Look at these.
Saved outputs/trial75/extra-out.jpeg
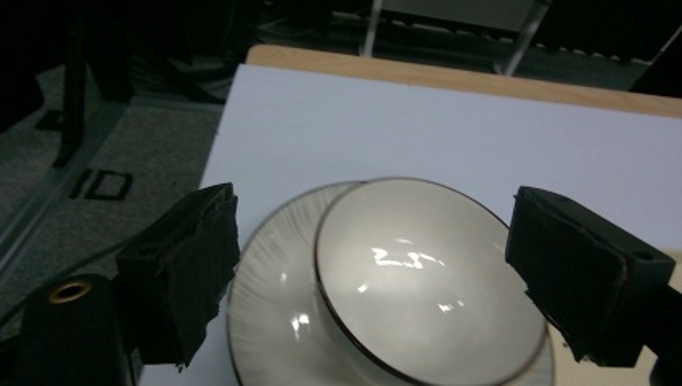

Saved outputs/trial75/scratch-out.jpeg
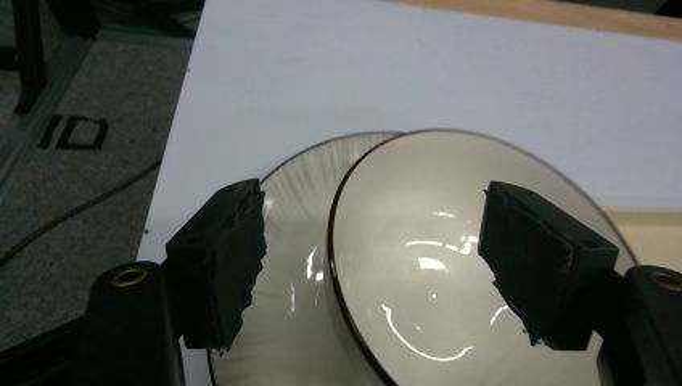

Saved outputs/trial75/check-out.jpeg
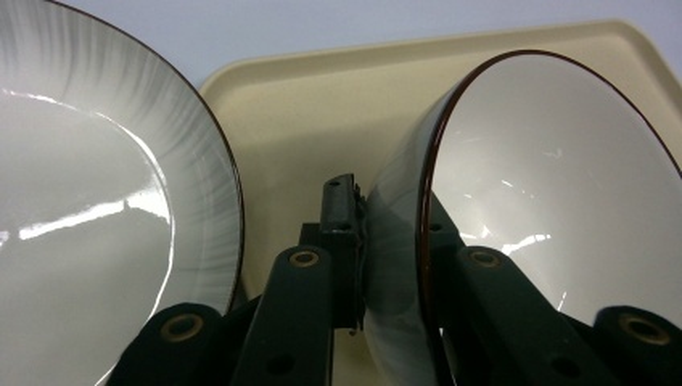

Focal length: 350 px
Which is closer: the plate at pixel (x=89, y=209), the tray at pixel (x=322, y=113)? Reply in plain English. The plate is the nearer one.
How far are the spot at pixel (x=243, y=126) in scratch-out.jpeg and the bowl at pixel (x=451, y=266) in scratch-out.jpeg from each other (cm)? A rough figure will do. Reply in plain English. 15 cm or so.
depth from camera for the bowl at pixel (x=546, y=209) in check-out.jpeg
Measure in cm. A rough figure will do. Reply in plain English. Depth: 17 cm.
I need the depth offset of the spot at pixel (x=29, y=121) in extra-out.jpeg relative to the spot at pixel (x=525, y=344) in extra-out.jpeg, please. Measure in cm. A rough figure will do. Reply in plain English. By about 99 cm.
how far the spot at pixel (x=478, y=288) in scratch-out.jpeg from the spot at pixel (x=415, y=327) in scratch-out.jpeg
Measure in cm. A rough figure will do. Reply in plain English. approx 4 cm
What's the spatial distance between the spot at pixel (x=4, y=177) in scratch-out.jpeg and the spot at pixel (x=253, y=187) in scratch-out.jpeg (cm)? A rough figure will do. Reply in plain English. The distance is about 108 cm.
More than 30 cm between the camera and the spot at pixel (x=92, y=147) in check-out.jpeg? Nope.
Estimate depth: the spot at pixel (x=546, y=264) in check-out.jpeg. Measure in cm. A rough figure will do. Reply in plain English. Somewhere near 17 cm.
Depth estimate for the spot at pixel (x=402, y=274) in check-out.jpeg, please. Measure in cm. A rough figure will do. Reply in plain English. The camera is 8 cm from the spot at pixel (x=402, y=274) in check-out.jpeg.
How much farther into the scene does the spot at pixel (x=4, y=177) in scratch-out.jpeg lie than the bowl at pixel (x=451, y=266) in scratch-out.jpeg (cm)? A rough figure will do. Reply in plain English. Estimated 65 cm.
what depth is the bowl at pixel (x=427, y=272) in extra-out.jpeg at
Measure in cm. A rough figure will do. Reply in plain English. Depth: 24 cm.
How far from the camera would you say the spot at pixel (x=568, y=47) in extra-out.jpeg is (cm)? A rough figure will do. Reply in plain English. About 219 cm.
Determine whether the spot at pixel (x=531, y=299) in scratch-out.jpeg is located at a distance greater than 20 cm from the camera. Nope.
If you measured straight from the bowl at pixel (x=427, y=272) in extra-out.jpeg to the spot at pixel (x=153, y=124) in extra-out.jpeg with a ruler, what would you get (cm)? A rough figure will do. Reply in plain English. Straight line: 127 cm.
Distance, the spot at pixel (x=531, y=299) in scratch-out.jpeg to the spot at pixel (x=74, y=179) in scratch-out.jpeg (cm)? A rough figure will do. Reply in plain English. Close to 106 cm.
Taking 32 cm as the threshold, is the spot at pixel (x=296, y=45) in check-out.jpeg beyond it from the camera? Nope.
